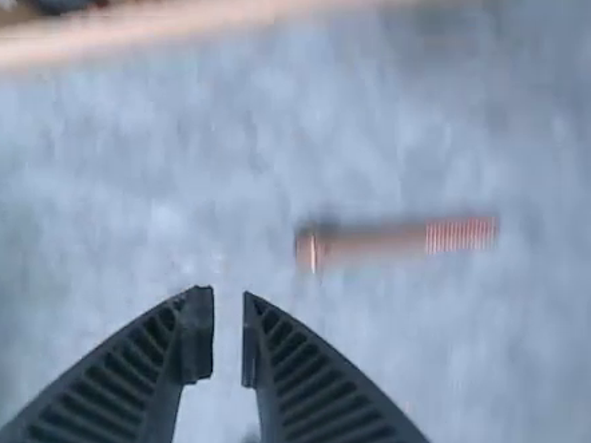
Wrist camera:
<question>Distance of the surface at (214,411) relative to the surface at (538,439)?
Options: 27.9 centimeters | 13.2 centimeters | 19.2 centimeters</question>
<answer>13.2 centimeters</answer>
<question>how far is it the surface at (226,226) to the surface at (111,353)
Options: 6.3 centimeters | 26.2 centimeters | 3.1 centimeters | 12.9 centimeters</question>
<answer>12.9 centimeters</answer>
<question>Tell me the distance from the viewpoint to the surface at (111,353).
Options: 68.6 centimeters | 19.7 centimeters | 36.8 centimeters | 10.6 centimeters</question>
<answer>10.6 centimeters</answer>
<question>distance camera the surface at (79,245)
Options: 23.5 centimeters | 47.6 centimeters</question>
<answer>23.5 centimeters</answer>
<question>Distance of the surface at (214,411) from the lens?
Options: 13.6 centimeters | 46.7 centimeters | 25.2 centimeters | 7.3 centimeters</question>
<answer>25.2 centimeters</answer>
<question>How far apart are the surface at (301,379) and the surface at (79,245) in real space, point to point?
Options: 15.6 centimeters | 8.2 centimeters</question>
<answer>15.6 centimeters</answer>
<question>Order the surface at (380,64) and the surface at (538,439) by distance to the camera: which is closest?
Options: the surface at (538,439) | the surface at (380,64)</question>
<answer>the surface at (380,64)</answer>
<question>What's the depth of the surface at (226,226) in this frame?
Options: 23.3 centimeters | 42.8 centimeters</question>
<answer>23.3 centimeters</answer>
